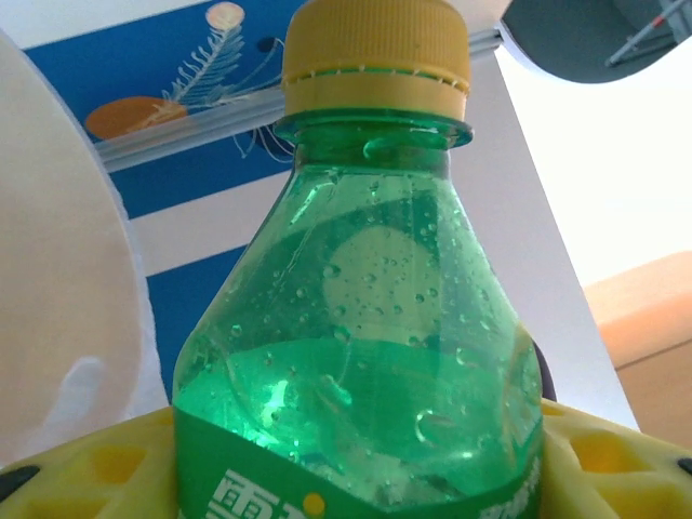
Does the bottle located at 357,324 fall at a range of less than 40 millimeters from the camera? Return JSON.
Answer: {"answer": false}
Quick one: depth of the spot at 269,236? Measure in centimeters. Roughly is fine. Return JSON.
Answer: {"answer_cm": 8}
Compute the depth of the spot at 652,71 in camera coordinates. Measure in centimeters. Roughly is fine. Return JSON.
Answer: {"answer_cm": 184}
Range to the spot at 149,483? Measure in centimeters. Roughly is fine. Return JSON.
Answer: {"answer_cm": 6}
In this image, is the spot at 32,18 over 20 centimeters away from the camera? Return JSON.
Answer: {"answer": true}
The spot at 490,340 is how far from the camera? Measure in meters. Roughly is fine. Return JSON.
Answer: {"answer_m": 0.07}
